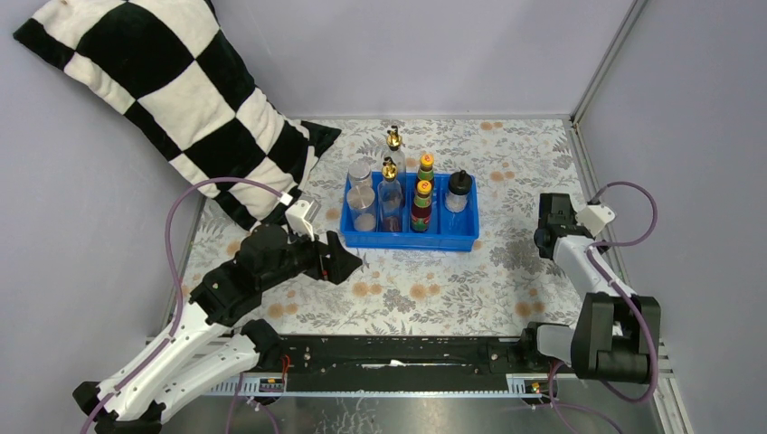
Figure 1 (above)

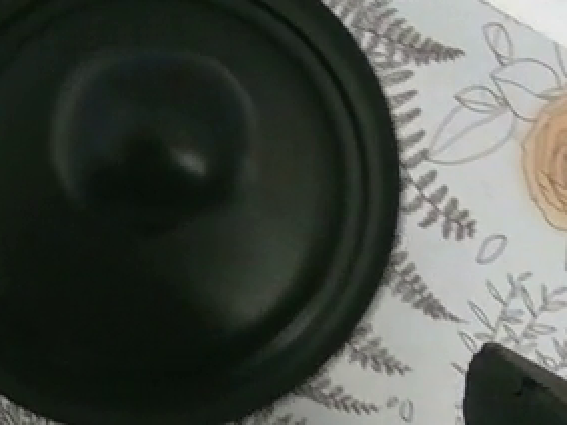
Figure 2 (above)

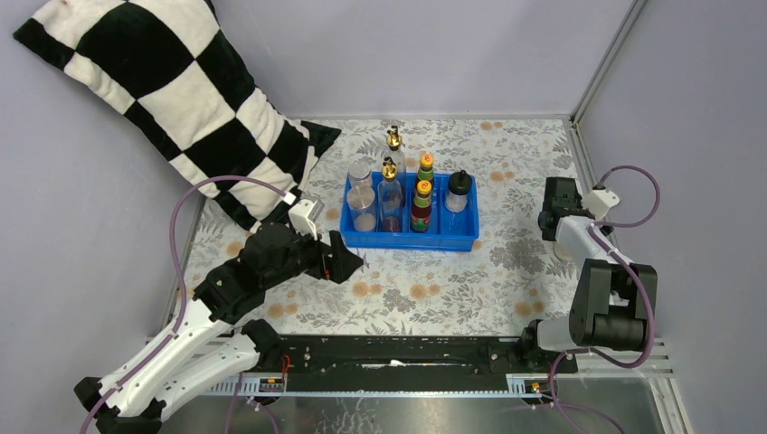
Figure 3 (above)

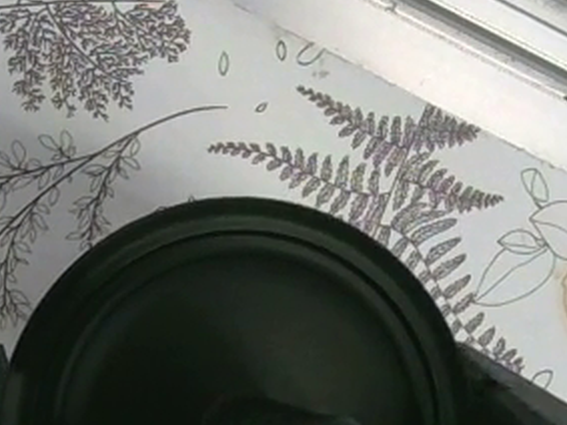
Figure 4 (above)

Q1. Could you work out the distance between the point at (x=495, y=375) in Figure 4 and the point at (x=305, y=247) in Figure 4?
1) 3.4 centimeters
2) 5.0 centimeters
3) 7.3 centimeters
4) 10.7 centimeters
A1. 1

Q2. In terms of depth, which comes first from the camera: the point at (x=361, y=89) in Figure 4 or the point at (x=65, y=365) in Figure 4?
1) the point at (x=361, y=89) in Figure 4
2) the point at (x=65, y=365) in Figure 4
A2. 2

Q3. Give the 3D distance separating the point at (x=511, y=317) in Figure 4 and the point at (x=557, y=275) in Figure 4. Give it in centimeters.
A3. 1.7 centimeters

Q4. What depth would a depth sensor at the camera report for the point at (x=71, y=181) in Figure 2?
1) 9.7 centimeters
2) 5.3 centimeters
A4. 1

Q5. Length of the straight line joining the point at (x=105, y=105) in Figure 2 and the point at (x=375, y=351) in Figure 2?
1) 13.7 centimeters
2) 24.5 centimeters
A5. 1

